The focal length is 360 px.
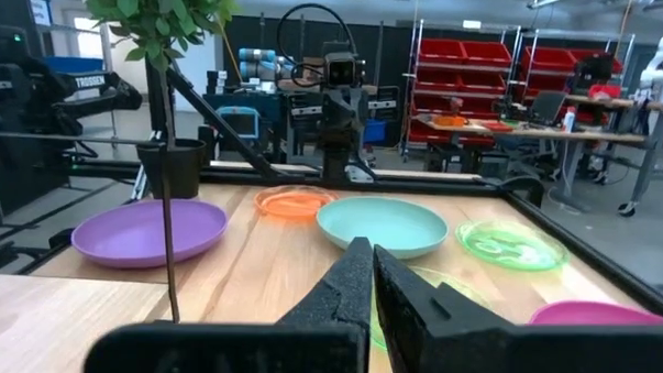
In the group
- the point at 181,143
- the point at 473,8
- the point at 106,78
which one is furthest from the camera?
the point at 473,8

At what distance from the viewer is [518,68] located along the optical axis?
4489 mm

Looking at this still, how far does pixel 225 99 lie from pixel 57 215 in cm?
152.8

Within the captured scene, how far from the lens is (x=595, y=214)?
3.104m

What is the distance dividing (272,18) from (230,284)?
14.574ft

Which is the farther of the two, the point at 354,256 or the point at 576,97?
the point at 576,97

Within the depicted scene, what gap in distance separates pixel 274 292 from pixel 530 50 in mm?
5091

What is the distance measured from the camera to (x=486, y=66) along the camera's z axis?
4282 mm

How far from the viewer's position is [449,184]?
2.586 feet

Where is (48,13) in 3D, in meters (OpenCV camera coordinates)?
(-2.621, -1.600, 3.288)

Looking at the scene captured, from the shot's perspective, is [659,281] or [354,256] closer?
[354,256]

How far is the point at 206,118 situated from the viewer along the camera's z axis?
28.34 inches

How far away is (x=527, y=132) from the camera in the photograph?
288.4 centimetres

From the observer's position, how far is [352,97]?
1.844 ft

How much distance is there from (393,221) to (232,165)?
1.394 ft

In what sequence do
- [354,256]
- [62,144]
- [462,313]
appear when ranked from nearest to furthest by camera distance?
[462,313] → [354,256] → [62,144]

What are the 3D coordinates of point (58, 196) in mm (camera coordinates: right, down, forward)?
(-2309, 84, 2989)

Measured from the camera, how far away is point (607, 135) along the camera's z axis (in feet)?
9.726

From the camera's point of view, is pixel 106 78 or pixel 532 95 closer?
pixel 106 78

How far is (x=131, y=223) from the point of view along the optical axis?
20.70 inches

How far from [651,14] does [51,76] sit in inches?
227.31

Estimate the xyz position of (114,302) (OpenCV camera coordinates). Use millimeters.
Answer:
(-185, 99, 302)

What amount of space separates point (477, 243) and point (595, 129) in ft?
11.498
